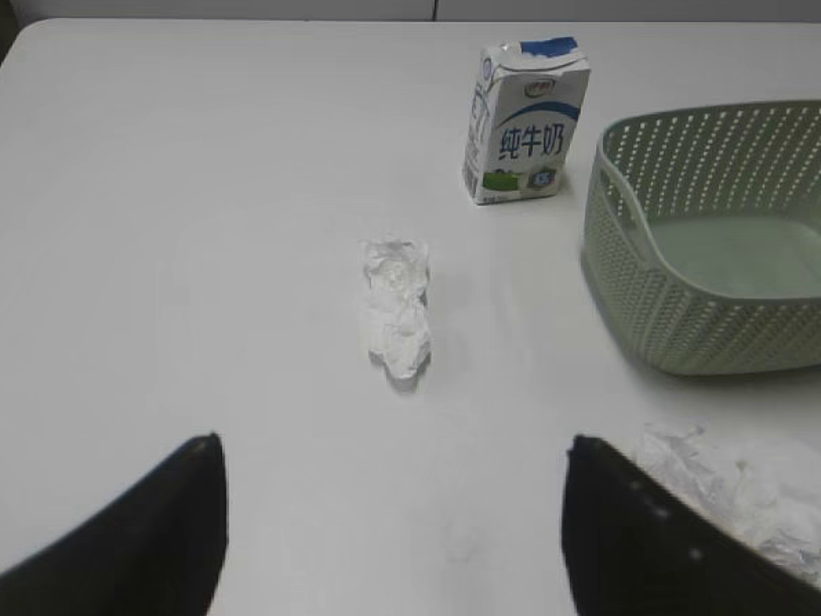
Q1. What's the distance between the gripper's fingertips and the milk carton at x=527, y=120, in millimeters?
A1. approximately 373 mm

